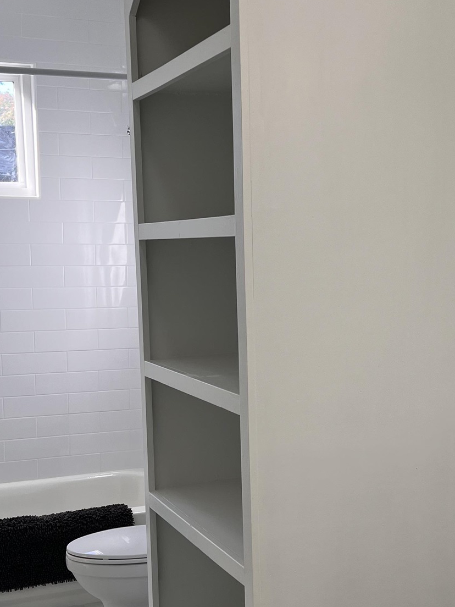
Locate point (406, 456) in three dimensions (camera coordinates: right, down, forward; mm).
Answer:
(374, 319, 1977)

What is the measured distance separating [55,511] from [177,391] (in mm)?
1907

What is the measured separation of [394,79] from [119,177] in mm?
2711

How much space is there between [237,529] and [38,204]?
255cm

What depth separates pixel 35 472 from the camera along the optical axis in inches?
171

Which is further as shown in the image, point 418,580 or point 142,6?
point 142,6

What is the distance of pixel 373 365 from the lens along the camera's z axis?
6.36 feet

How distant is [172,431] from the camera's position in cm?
263

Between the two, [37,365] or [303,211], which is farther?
[37,365]

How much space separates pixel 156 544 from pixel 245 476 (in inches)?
33.5

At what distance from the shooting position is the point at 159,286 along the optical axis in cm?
263

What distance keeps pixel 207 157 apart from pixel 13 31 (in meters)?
1.96

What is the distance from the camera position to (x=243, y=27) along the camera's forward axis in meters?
1.81

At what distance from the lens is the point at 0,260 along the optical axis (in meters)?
4.26

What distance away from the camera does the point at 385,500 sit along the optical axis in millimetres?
1962

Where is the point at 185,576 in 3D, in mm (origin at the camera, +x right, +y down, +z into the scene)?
(-118, 765, 2642)

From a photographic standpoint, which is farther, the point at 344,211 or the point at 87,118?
the point at 87,118

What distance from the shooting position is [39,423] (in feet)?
14.3

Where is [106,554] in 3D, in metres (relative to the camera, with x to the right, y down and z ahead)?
(-0.38, 0.79, 2.98)

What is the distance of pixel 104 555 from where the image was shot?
2.97 meters

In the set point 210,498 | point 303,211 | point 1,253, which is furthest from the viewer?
point 1,253

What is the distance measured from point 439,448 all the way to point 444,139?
0.64 meters

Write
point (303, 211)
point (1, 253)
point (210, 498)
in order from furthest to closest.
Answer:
point (1, 253)
point (210, 498)
point (303, 211)
